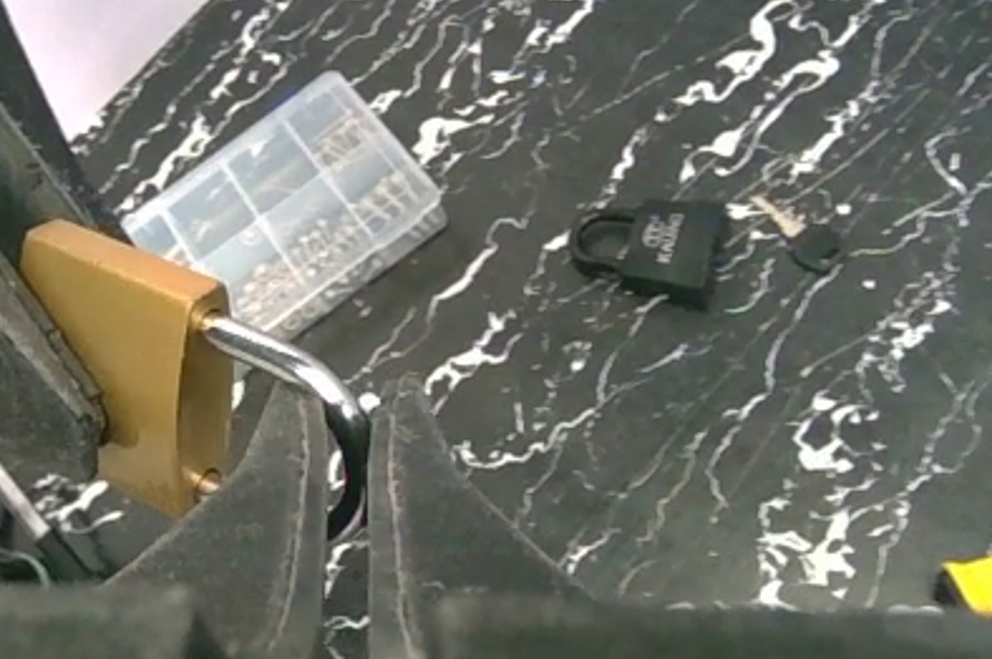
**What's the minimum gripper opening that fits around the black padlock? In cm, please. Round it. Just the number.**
5

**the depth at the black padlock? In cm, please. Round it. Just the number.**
62

